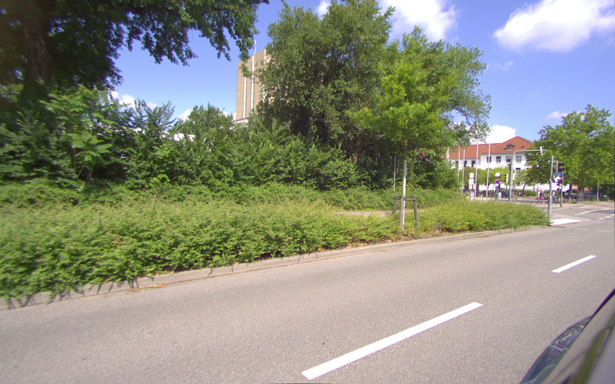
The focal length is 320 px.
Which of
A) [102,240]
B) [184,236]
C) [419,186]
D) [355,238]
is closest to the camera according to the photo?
[102,240]

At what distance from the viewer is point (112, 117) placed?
10.2 m

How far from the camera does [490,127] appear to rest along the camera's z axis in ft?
105

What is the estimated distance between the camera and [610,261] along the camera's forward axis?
22.8 ft

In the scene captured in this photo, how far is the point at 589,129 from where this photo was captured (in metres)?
41.8

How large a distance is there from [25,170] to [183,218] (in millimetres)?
7358

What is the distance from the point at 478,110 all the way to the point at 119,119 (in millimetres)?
30194

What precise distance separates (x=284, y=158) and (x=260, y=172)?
57.3 inches

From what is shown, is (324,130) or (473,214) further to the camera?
(324,130)

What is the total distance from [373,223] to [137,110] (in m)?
9.94

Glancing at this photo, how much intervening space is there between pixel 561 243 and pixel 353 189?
31.9 feet

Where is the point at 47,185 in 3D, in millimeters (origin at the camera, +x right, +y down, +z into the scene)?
(-7471, -93, 9290)

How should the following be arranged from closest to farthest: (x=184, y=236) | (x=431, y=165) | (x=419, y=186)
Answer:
(x=184, y=236) → (x=419, y=186) → (x=431, y=165)

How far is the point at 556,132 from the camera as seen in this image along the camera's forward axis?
42.3 metres

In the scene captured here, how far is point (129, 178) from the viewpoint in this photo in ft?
34.6

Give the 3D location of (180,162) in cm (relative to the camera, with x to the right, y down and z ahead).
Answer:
(-450, -91, 1161)

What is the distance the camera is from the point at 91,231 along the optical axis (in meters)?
4.56

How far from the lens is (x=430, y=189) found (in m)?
21.2

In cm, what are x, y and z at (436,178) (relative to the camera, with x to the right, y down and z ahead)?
(968, -69, 2322)

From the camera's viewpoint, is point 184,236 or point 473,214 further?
point 473,214

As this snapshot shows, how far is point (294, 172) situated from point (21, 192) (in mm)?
9707

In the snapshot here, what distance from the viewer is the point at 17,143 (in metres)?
9.39

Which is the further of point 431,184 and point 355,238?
point 431,184
